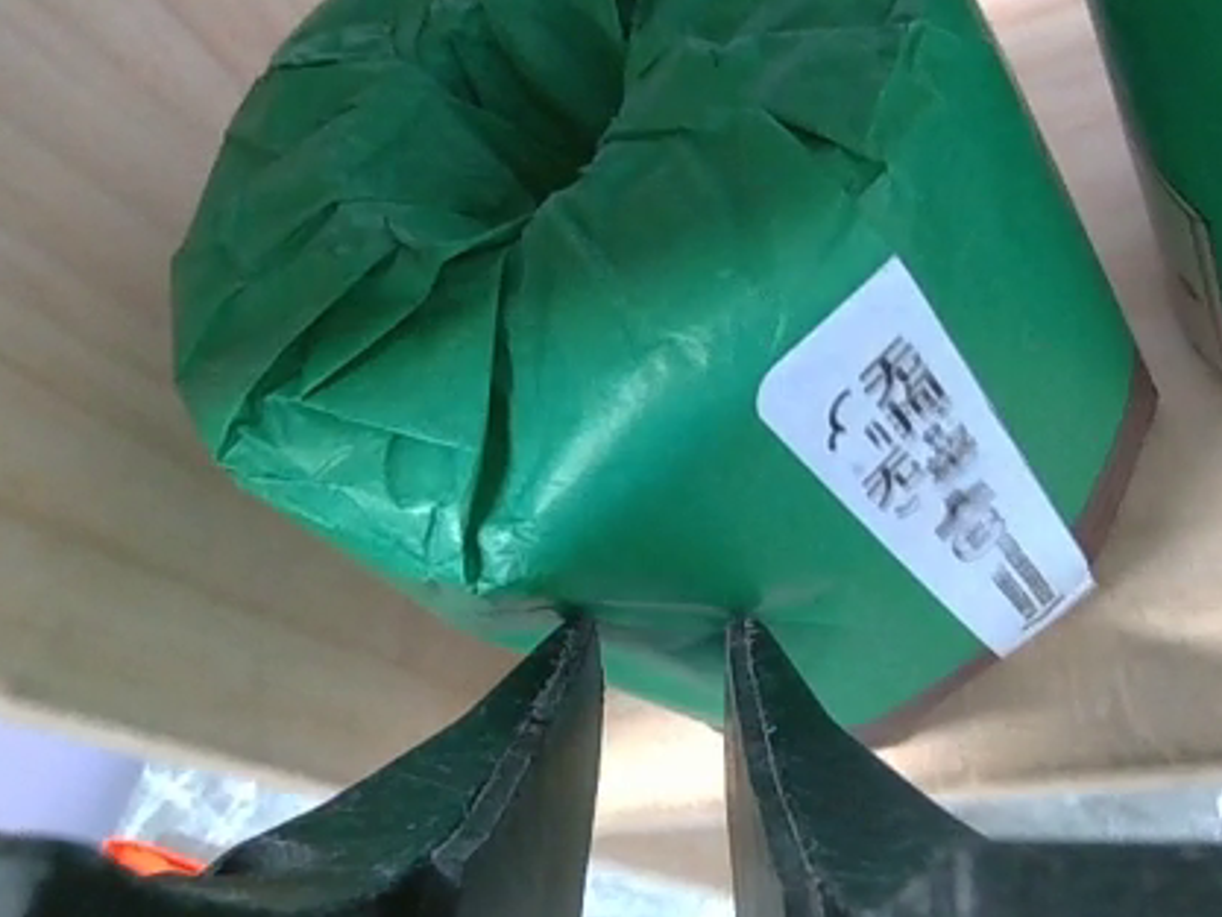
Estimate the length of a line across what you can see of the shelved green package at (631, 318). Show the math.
Actual span ≈ 9.5 cm
Edges: (285, 512), (1019, 102)
Span in the image = √((1019 - 285)² + (512 - 102)²) = 841 px
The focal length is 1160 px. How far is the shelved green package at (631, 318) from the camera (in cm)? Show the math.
Depth = focal length × actual span / span in the image = 1160 × 9.5 / 841 = 13.1 cm
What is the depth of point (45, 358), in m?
0.164
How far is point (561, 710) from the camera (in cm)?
11.9
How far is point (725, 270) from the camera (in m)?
0.117
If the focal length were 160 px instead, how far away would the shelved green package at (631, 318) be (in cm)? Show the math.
Depth = focal length × actual span / span in the image = 160 × 9.5 / 841 = 1.8 cm
